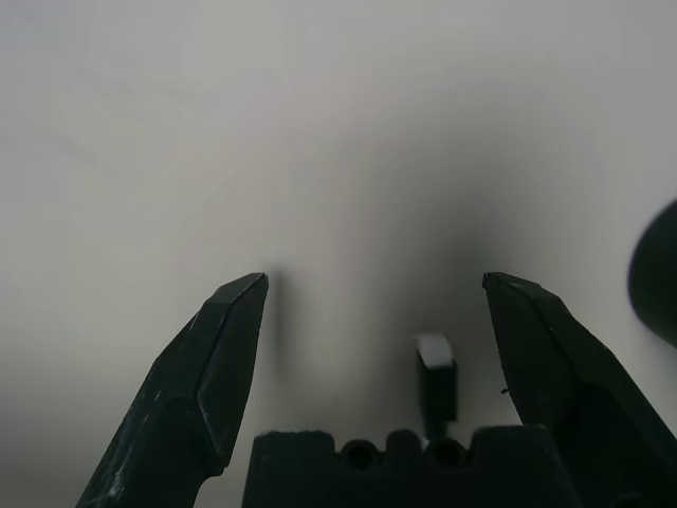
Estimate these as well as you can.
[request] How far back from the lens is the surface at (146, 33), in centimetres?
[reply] Roughly 11.5 cm from the viewpoint.
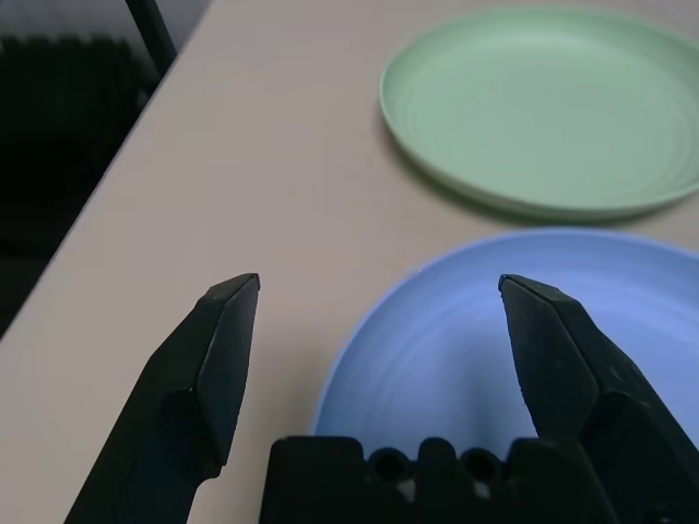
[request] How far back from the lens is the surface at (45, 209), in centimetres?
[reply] Roughly 110.4 cm from the viewpoint.
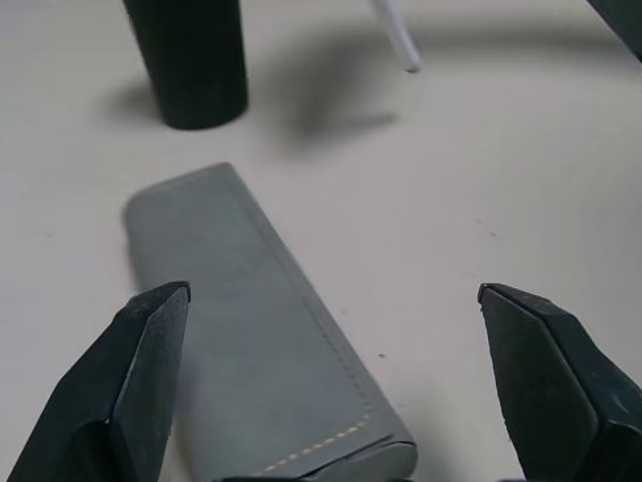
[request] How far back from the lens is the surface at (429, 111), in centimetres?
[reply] Roughly 33.0 cm from the viewpoint.
